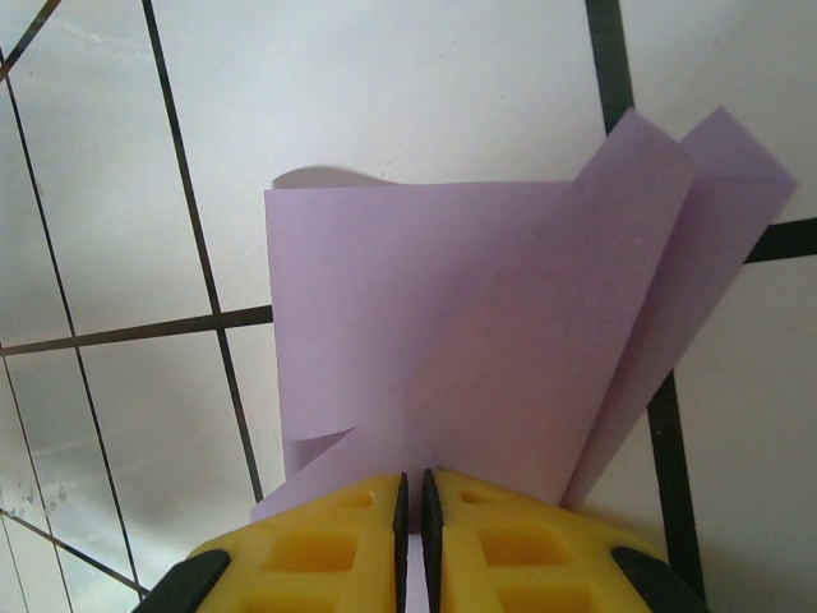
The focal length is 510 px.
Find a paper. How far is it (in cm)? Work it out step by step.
Location: (457, 322)
Opposite edges: (512, 184), (530, 495)
Apparent size = sqrt((530 - 512)^2 + (495 - 184)^2) = 312 px
Physical size: about 4.8 cm
Distance from the camera = focal length * physical size / apparent size = 510 * 4.8 / 312 = 7.8 cm
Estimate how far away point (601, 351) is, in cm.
6.8
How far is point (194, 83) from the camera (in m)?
0.114
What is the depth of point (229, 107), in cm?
10.8
